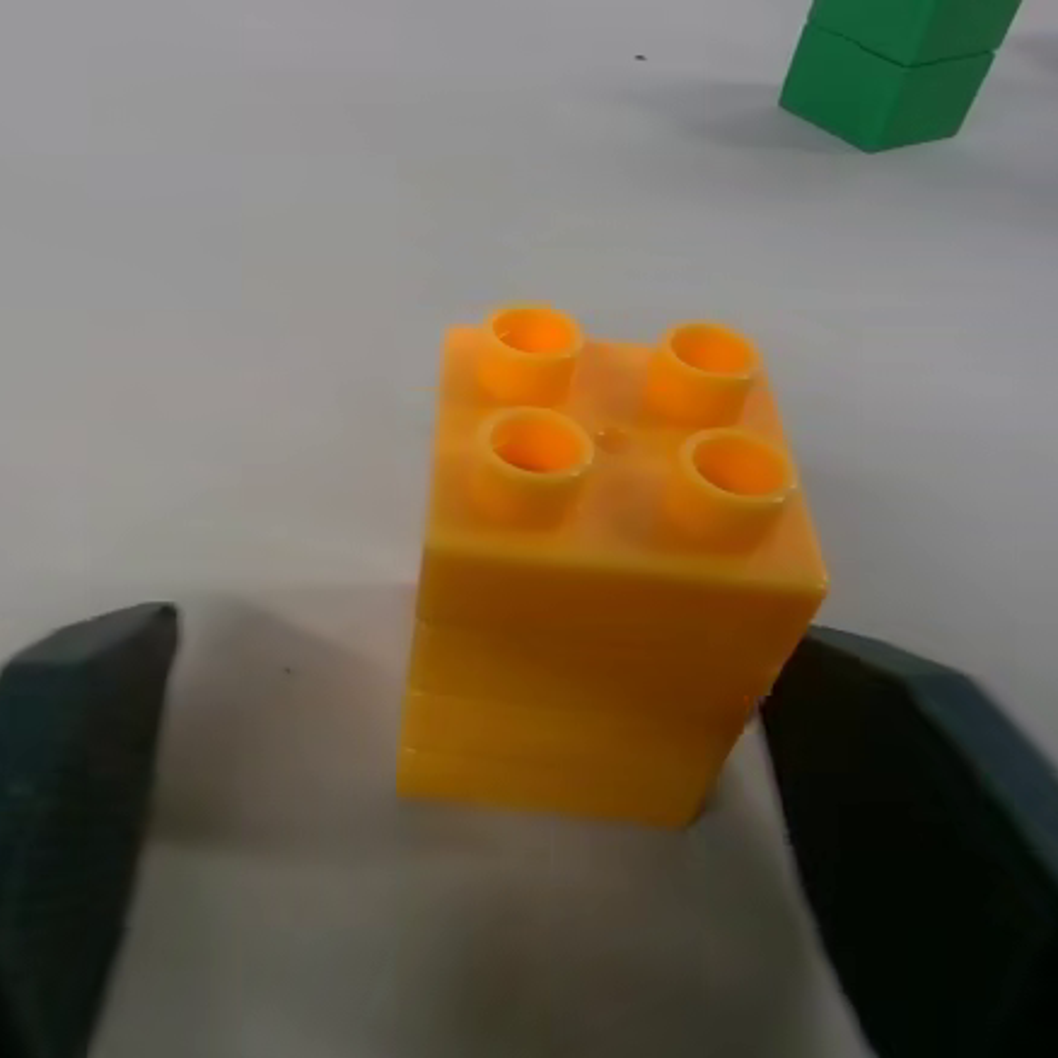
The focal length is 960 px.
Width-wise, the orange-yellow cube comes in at 0.03 m.
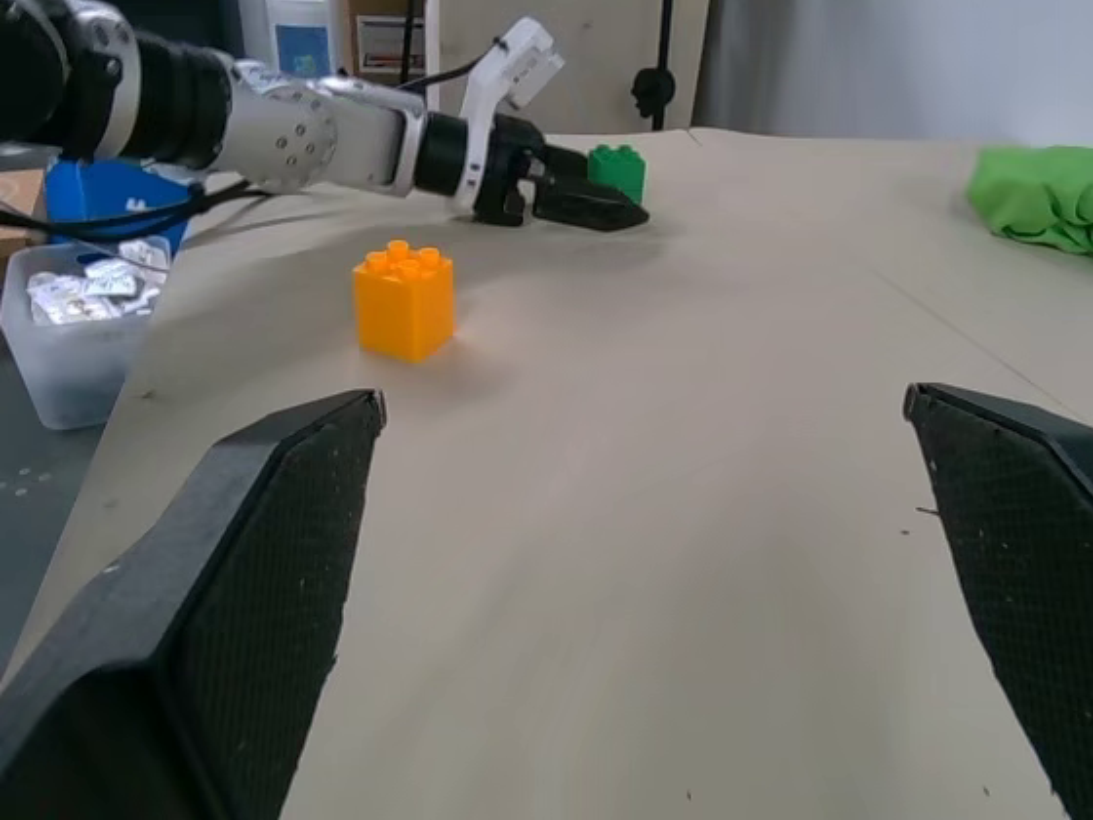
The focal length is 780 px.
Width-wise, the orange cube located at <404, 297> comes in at 0.04 m.
